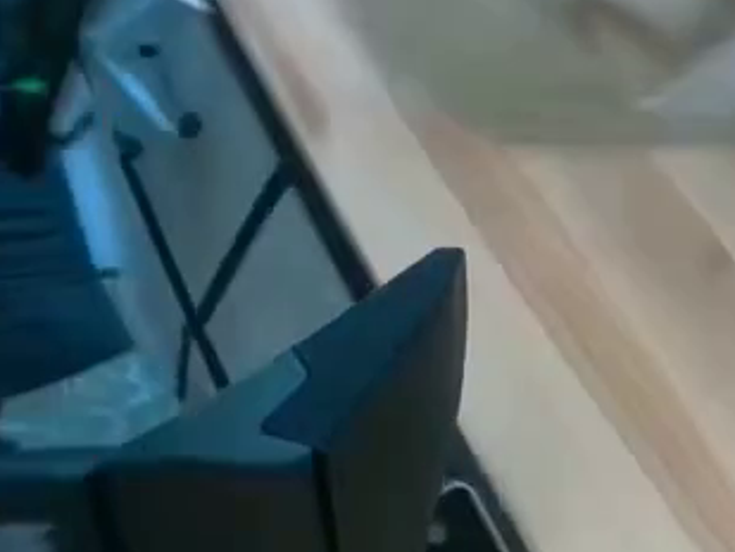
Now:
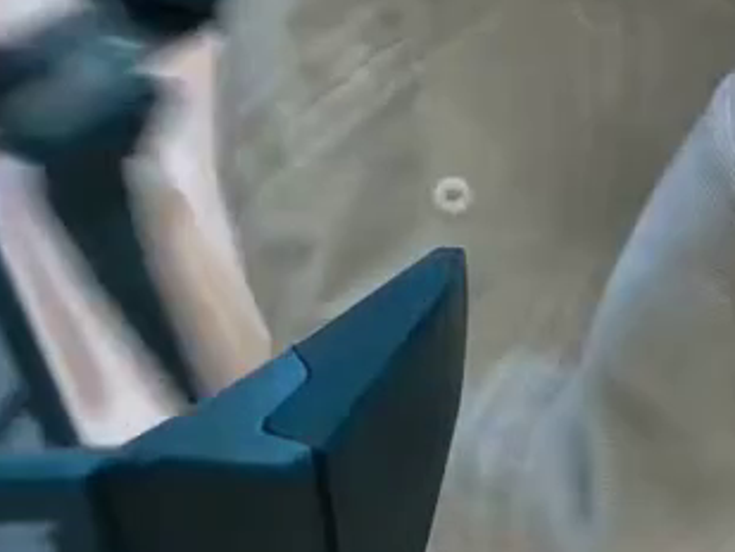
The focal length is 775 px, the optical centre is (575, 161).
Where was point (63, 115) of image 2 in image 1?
moved
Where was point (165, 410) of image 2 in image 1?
[368, 135]
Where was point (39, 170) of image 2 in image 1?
moved
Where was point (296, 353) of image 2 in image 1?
on the gripper
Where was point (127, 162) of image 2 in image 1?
moved
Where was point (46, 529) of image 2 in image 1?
on the gripper
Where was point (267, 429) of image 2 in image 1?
on the gripper
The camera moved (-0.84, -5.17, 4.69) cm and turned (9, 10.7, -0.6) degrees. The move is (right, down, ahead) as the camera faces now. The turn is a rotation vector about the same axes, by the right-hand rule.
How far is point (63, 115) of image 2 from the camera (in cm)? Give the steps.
Same point in image 1: it moved, so can't triangulate
Depth by eye ≈ 15.3 cm
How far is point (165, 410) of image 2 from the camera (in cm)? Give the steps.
Same point in image 1: (368, 135)
Lens distortion: small
With the camera's turn undone = (368, 135) rotated by (-9, -10.7, 0.6) degrees = (200, 257)
Parallax in y = 257 − 410 = -153 px
Pixels from centre = 257 − 161 = 96 px
Depth = (focal length × move down − pixels from centre × move ahead) ÷ parallax = (775 × (-5.17) − 96 × 4.69) ÷ (-153) = (-4006.75 − 450.24) ÷ (-153) = -4456.99 ÷ (-153) = 29.1 cm
